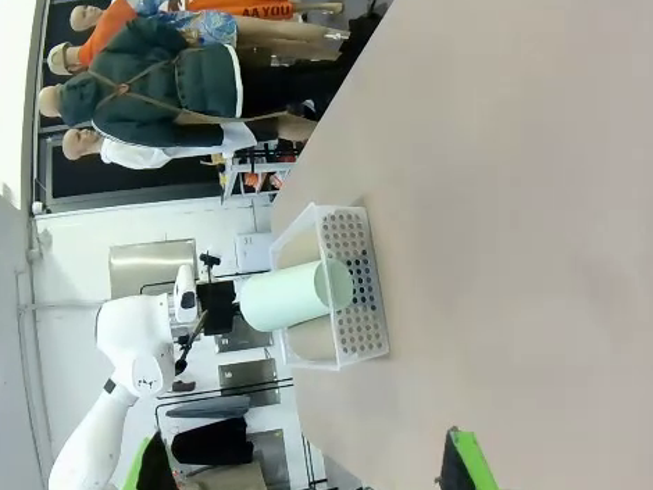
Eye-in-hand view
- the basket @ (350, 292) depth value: 61 centimeters.
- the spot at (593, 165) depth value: 28 centimeters.
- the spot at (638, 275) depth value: 26 centimeters.
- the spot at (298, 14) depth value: 292 centimeters.
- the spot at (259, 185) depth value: 352 centimeters.
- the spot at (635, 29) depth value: 23 centimeters.
